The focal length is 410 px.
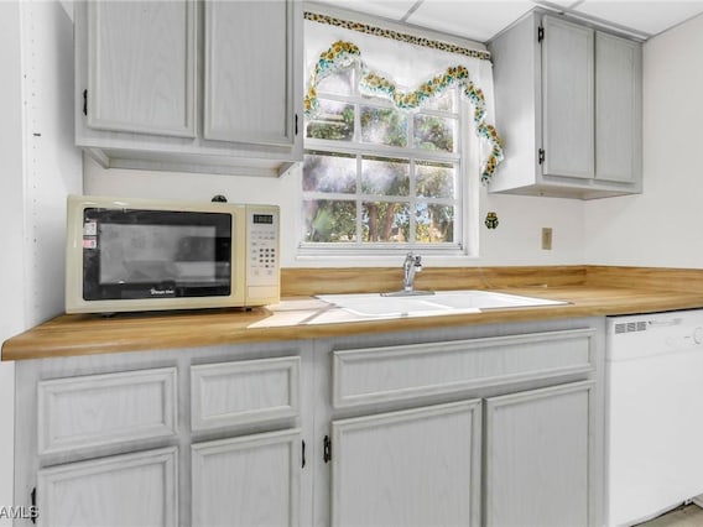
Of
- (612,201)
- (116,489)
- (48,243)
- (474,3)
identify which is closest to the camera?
(116,489)

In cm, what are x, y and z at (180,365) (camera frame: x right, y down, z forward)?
(-43, 26, 102)

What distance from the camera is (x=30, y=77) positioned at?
3.42ft

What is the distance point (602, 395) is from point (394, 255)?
41.4 inches

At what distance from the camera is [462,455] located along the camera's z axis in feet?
4.37

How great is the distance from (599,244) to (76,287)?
8.42 feet

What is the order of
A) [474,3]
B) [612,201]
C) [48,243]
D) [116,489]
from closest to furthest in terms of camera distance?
[116,489]
[48,243]
[474,3]
[612,201]

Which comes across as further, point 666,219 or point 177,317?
point 666,219

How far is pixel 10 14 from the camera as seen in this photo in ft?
3.27

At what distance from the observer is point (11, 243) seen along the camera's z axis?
3.27ft

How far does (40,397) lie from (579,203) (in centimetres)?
268

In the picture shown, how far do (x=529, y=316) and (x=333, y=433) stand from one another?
2.46 ft

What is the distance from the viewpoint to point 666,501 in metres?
1.71

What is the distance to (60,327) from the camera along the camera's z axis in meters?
1.06

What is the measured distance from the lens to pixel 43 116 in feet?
3.67

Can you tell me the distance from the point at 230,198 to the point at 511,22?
62.3 inches

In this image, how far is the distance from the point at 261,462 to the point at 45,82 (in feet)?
3.92

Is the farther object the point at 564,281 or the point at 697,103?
the point at 564,281

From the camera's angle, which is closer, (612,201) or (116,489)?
(116,489)

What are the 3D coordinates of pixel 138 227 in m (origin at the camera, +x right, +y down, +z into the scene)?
(-0.63, -0.11, 1.20)

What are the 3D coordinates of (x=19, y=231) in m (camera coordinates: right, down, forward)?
(-0.82, -0.08, 1.01)

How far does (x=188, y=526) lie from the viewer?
1046mm

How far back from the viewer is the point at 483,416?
1364 mm
